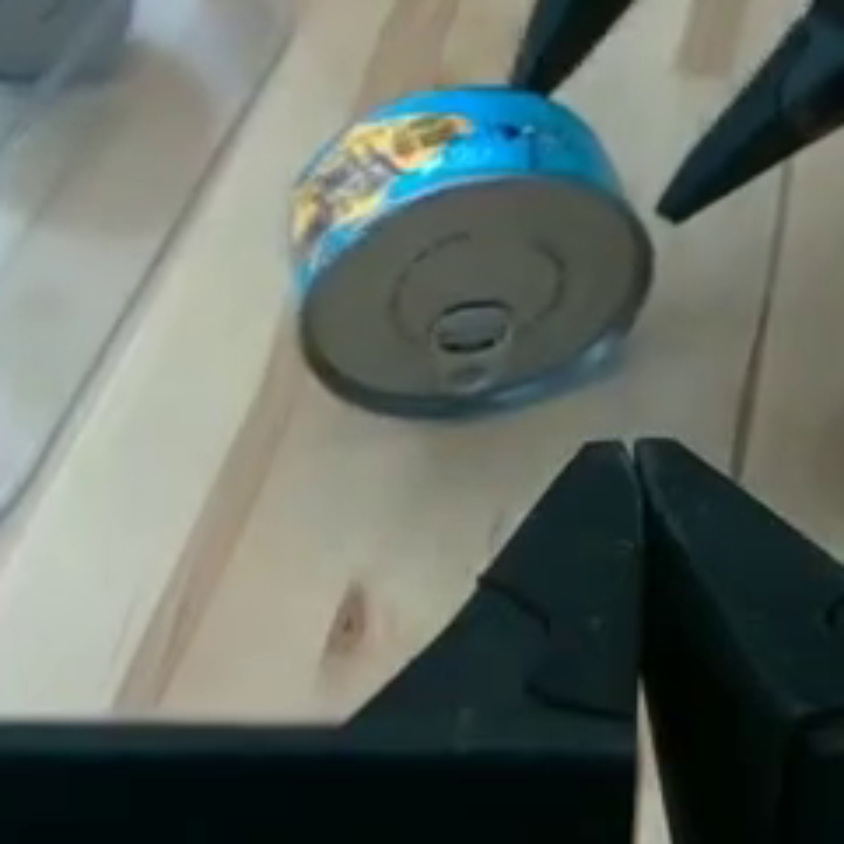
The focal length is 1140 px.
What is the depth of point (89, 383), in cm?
31.6
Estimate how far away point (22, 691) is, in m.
0.264
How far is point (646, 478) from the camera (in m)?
0.095
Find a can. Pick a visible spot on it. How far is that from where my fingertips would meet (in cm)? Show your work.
Where the fingertips would meet: pixel (636, 482), depth ≈ 11.0 cm
Can: pixel (471, 253), depth ≈ 25.5 cm
Forward = object depth − fingertip depth = 25.5 − 11.0 = 14.5 cm
Right of the fingertips ≈ -2.4 cm
Down from the fingertips ≈ -2.6 cm
Straight-line distance = √(forward² + right² + down²) = √(14.5² + (-2.4)² + (-2.6)²) = 14.9 cm
